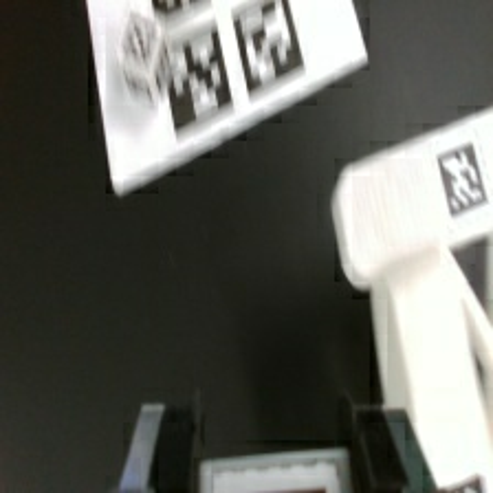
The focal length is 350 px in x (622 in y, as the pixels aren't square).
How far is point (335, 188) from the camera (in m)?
0.267
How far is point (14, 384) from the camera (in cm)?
24.6
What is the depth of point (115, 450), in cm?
24.0
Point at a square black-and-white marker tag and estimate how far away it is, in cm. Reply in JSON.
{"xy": [177, 80], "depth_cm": 28.1}
